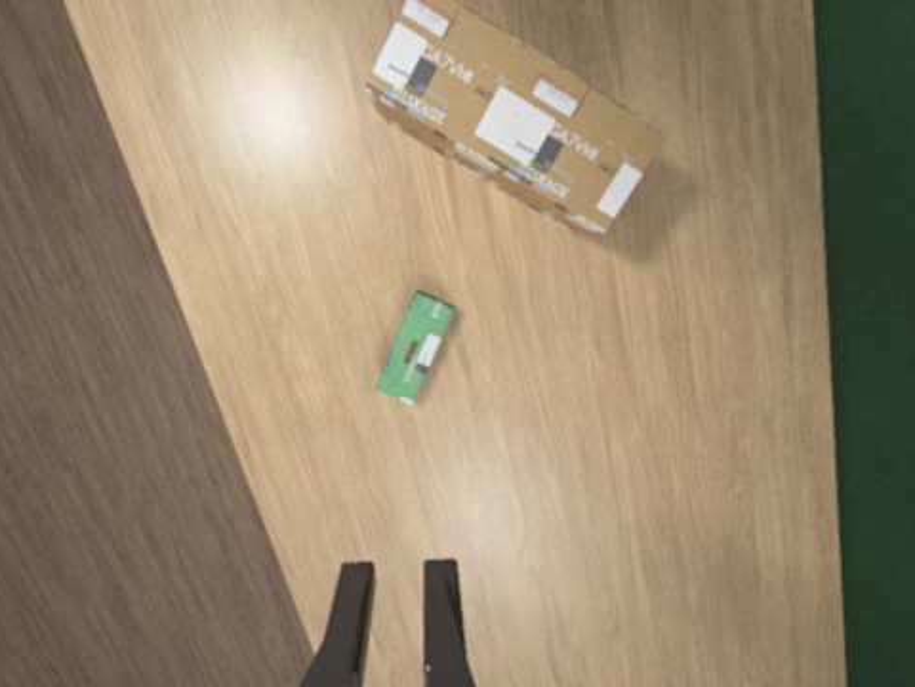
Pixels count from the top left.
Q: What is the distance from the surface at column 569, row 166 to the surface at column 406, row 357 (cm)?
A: 20
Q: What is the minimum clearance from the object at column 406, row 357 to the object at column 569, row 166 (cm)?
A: 10
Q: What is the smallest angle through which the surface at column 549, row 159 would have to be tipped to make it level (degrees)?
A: 0
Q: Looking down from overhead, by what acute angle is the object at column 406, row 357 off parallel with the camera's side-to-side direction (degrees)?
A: 66
